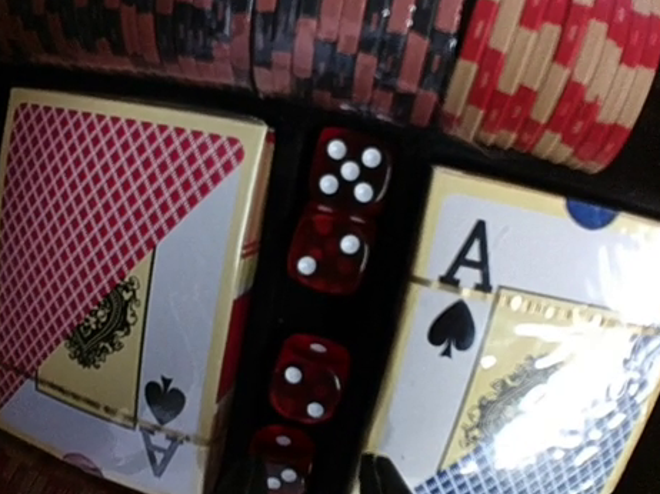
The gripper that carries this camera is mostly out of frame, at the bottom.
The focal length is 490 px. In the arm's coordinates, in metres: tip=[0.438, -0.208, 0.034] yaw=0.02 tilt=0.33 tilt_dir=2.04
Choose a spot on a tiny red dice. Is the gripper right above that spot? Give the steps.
Tiny red dice: pixel (285, 449)
Where the gripper would land: (321, 447)
Error right in the picture ≈ -0.009 m
Error up in the picture ≈ -0.002 m
Picture right, in the arm's axes = (cos(yaw), sin(yaw)) = (cos(0.02), sin(0.02)) = (1.000, 0.020)
Picture up, in the arm's axes = (-sin(yaw), cos(yaw)) = (-0.020, 1.000)
Move = error right × picture right + error up × picture up = -0.009 × (1.000, 0.020) + (-0.002) × (-0.020, 1.000) = (-0.009, -0.002) m
Target = tip + move = (0.438, -0.208) + (-0.009, -0.002) = (0.429, -0.210) m
Length of the move = √((-0.009)² + (-0.002)²) = 0.009 m
Lined up (within 0.02 m)? 0.009 < 0.02, so yes
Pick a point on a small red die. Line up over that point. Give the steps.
Small red die: pixel (352, 167)
Where the gripper would land: (321, 447)
Error right in the picture ≈ 0.006 m
Error up in the picture ≈ 0.063 m
Picture right, in the arm's axes = (cos(yaw), sin(yaw)) = (cos(0.02), sin(0.02)) = (1.000, 0.020)
Picture up, in the arm's axes = (-sin(yaw), cos(yaw)) = (-0.020, 1.000)
Move = error right × picture right + error up × picture up = 0.006 × (1.000, 0.020) + 0.063 × (-0.020, 1.000) = (0.005, 0.063) m
Target = tip + move = (0.438, -0.208) + (0.005, 0.063) = (0.443, -0.145) m
Length of the move = √(0.005² + 0.063²) = 0.063 m
Lined up before moving (within 0.02 m)? 0.063 ≥ 0.02, so no
